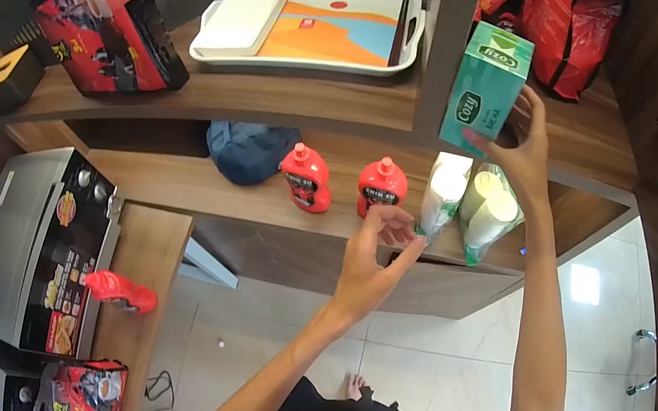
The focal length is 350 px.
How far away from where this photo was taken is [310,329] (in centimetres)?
38.0

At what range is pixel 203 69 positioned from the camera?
1.689 ft

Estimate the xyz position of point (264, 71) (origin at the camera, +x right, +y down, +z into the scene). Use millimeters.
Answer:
(-99, -209, 511)

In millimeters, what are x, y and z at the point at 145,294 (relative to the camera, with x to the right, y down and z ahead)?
(-433, 197, 726)

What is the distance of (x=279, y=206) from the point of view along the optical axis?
0.921m

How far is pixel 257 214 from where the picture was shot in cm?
90.2

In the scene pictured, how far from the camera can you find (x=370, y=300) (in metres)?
0.373

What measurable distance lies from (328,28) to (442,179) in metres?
0.358

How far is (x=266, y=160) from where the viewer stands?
881mm

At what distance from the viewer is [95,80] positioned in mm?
502

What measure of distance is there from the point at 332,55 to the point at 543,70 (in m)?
0.334

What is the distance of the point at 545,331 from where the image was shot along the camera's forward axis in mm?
327

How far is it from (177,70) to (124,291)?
1.609 feet

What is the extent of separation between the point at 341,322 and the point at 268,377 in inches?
4.28

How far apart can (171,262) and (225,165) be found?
290 mm

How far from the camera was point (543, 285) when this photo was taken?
34.4 cm

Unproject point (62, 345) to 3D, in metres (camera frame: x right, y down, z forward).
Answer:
(-0.641, 0.303, 0.606)
